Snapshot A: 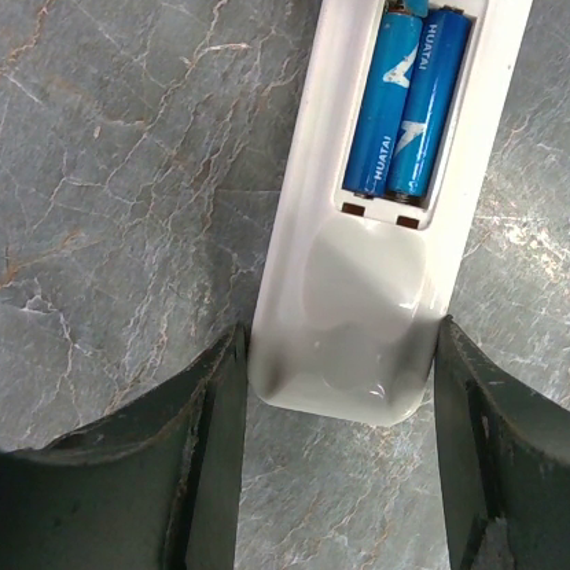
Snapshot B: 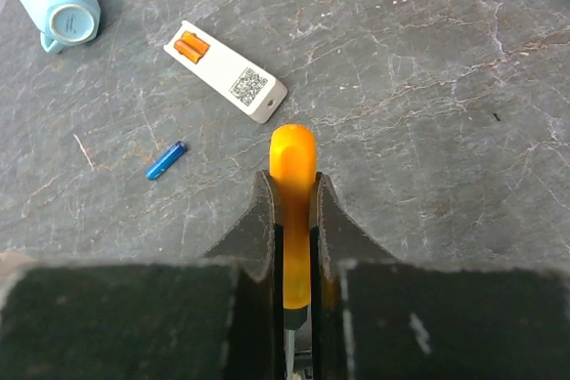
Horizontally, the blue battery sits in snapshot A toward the right.
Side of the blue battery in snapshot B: left.
